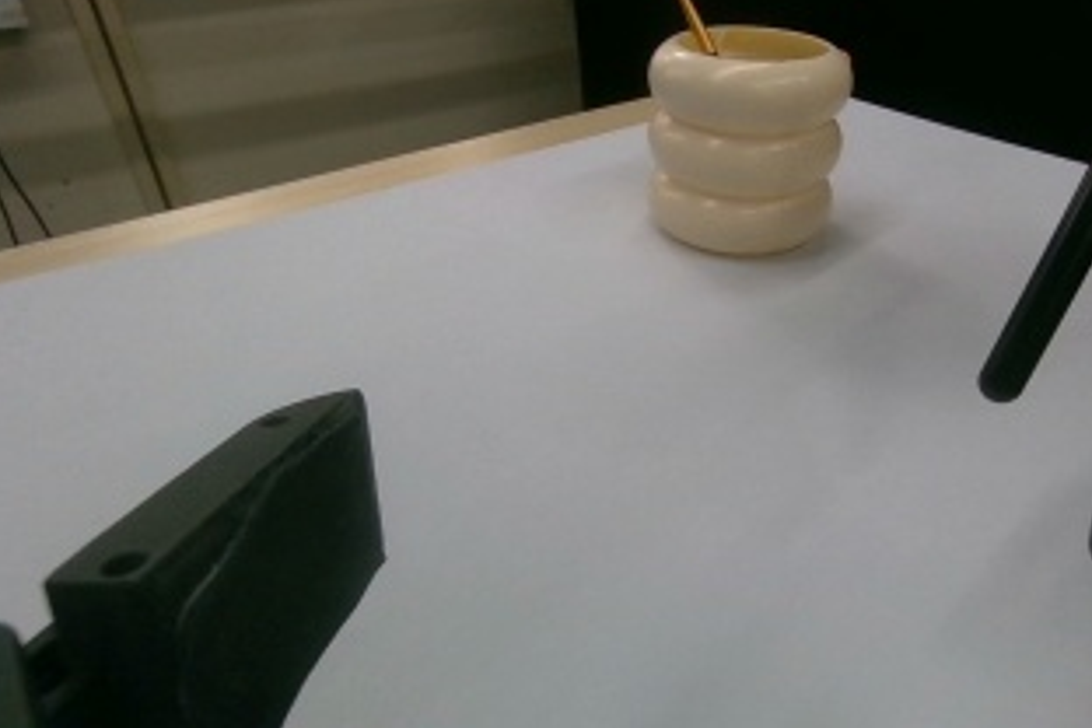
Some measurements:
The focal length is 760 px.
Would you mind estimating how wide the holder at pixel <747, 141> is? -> 9.5 cm
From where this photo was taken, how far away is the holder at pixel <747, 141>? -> 36.7 cm
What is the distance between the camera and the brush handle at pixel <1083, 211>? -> 18.6 cm
